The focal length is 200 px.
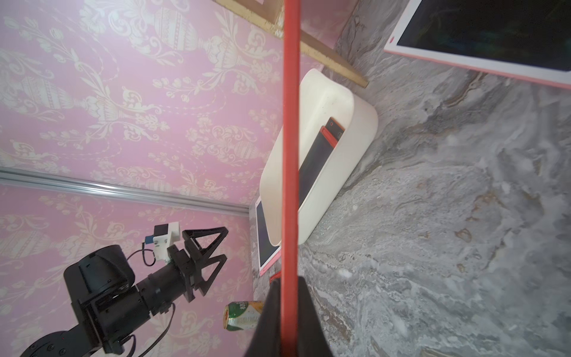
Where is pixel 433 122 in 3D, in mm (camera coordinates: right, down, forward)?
(183, -61, 248)

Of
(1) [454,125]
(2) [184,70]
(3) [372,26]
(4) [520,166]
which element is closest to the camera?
(4) [520,166]

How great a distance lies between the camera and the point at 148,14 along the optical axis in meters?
0.384

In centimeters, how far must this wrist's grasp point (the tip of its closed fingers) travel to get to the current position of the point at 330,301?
30.1

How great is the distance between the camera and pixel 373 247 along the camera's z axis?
29.1 cm

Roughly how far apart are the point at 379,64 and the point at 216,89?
41.9 centimetres

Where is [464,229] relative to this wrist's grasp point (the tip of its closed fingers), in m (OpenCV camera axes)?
(0.187, 0.002, 0.114)

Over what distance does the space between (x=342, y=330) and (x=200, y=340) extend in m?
0.487

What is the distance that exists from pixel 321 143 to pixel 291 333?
0.380m

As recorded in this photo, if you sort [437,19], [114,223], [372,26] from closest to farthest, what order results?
[437,19] < [372,26] < [114,223]

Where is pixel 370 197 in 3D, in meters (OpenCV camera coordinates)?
(0.130, 0.031, 0.307)

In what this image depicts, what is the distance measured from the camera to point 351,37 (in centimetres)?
40.2

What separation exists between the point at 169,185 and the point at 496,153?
0.730 meters

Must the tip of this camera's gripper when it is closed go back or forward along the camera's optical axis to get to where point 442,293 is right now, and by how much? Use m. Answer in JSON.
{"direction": "forward", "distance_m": 0.121}

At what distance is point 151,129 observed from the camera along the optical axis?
634mm

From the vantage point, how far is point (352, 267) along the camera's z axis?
31.6 centimetres

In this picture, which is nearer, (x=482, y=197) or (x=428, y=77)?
(x=482, y=197)

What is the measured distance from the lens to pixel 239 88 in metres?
0.561

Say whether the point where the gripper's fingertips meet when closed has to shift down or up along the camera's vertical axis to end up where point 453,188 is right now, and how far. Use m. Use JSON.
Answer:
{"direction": "up", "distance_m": 0.037}

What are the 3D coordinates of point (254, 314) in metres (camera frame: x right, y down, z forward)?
(-0.071, 0.298, 0.457)

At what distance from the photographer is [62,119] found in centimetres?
52.1

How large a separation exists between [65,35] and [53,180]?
1.058ft

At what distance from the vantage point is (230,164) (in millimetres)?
756

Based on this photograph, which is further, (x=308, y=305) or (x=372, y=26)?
(x=372, y=26)

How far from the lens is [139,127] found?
2.025 feet

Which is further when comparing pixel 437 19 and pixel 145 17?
pixel 145 17

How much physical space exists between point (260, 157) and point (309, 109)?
27.5cm
